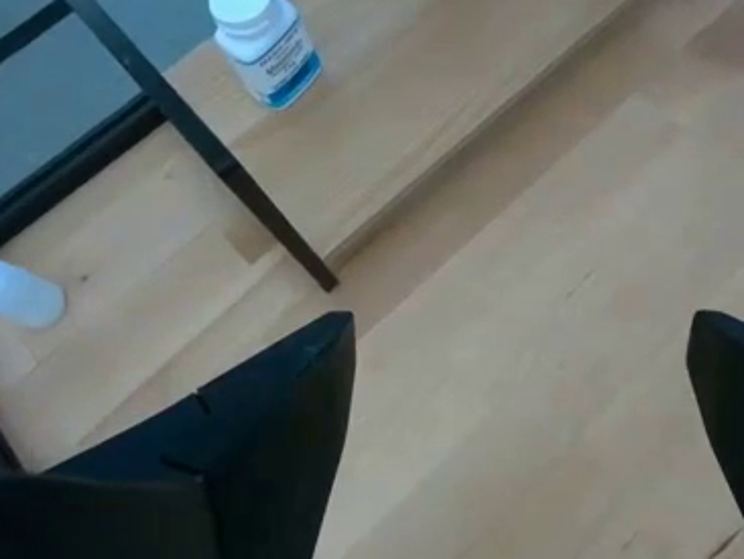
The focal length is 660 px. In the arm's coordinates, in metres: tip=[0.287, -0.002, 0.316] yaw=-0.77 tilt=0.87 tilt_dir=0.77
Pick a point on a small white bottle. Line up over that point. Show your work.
Small white bottle: pixel (9, 293)
Going straight down, the gripper lands at: (454, 534)
Error right in the image ≈ -0.286 m
Error up in the image ≈ 0.134 m
Image right, in the arm's axes = (cos(yaw), sin(yaw)) = (cos(-0.77), sin(-0.77)) = (0.718, -0.696)
Image up, in the arm's axes = (-sin(yaw), cos(yaw)) = (0.696, 0.718)
Move = error right * image right + error up * image up = -0.286 * (0.718, -0.696) + 0.134 * (0.696, 0.718) = (-0.112, 0.295) m
New position = tip + move = (0.287, -0.002) + (-0.112, 0.295) = (0.175, 0.293) m
Distance to move = sqrt((-0.112)^2 + 0.295^2) = 0.316 m
Lined up before the move (within 0.02 m)? 0.316 >= 0.02, so no
